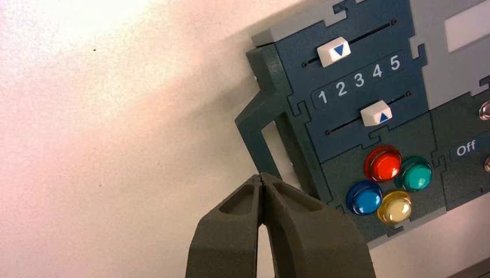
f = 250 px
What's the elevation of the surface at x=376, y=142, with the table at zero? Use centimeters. 8.7
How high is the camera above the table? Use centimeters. 26.1
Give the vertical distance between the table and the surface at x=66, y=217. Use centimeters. 0.0
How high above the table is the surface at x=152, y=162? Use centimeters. 0.0
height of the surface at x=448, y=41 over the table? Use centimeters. 8.6
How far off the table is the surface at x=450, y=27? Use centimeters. 8.6
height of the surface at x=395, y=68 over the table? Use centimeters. 8.6
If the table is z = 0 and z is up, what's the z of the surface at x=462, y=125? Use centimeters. 8.7
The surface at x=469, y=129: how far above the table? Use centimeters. 8.7
